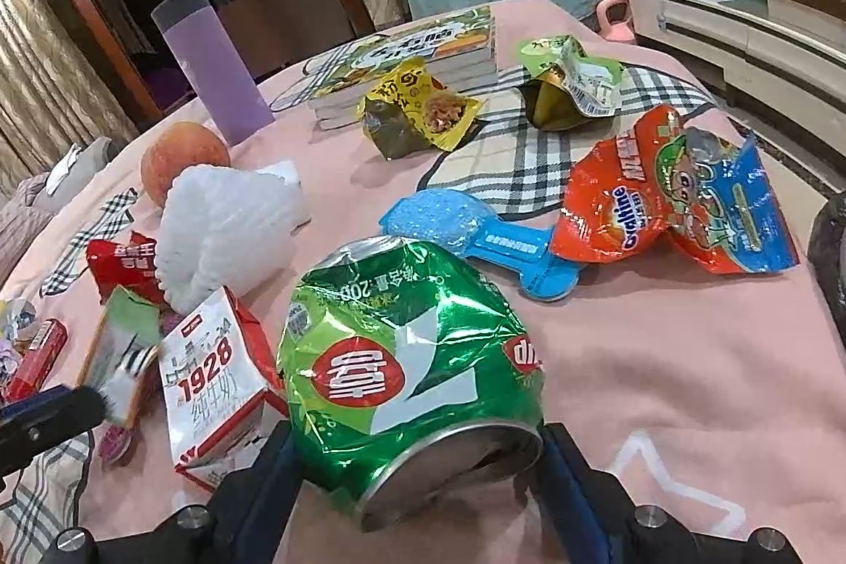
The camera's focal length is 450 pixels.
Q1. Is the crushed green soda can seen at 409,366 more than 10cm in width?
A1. no

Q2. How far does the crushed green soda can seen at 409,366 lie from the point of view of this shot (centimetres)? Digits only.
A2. 10.8

